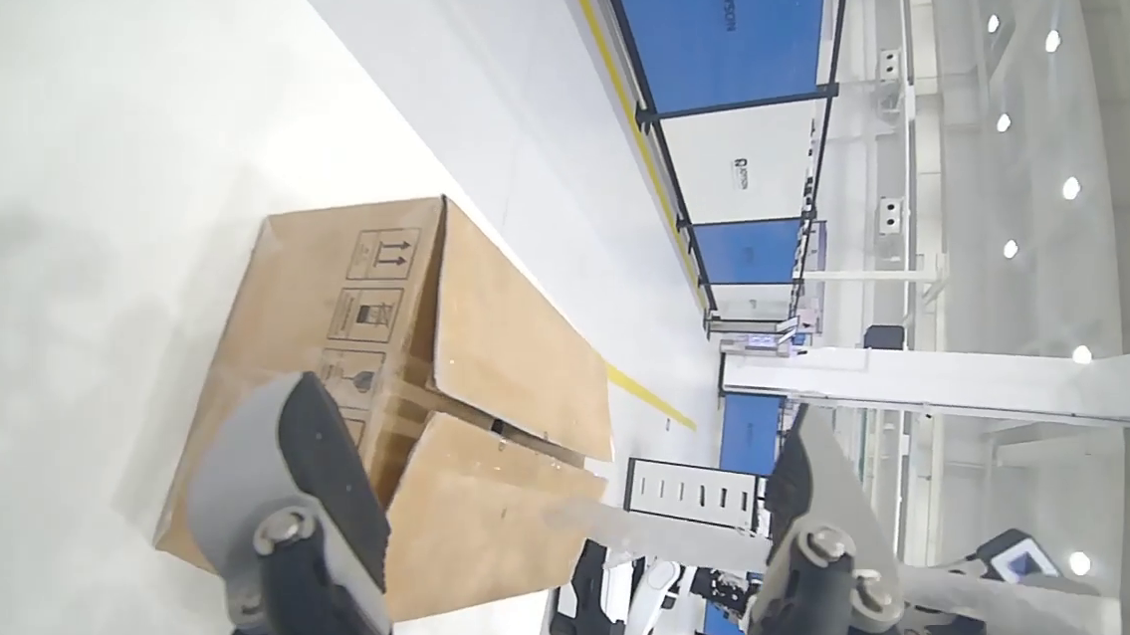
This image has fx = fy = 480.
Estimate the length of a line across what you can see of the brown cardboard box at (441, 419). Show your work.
Actual size ≈ 31.8 cm
Opposite edges: (218, 347), (583, 466)
Size in the image = √((583 − 218)² + (466 − 347)²) = 384 px
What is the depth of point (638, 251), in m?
3.216
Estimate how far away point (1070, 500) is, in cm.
456.3
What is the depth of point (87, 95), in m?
0.237
